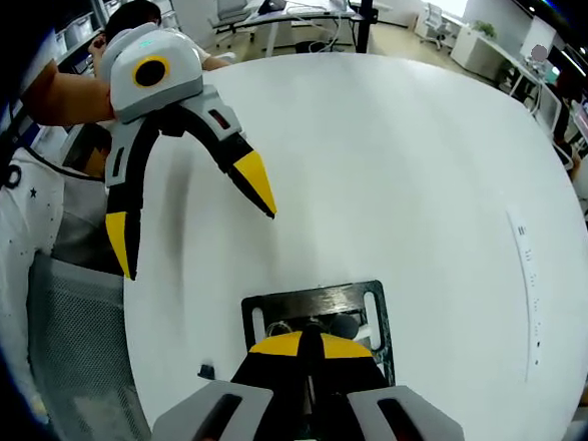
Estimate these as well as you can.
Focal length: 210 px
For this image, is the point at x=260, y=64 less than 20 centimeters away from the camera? no
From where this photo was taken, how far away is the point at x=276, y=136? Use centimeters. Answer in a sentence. From the lens, the point at x=276, y=136 is about 28 centimeters away.
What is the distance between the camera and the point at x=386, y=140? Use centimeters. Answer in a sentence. The point at x=386, y=140 appears at a camera distance of 27 centimeters.
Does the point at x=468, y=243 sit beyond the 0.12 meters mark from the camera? yes
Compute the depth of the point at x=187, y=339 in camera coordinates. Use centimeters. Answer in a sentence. The range from the camera to the point at x=187, y=339 is 19 centimeters.
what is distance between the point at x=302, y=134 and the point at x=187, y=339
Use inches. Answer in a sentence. The vector from the point at x=302, y=134 to the point at x=187, y=339 has a length of 12 inches.
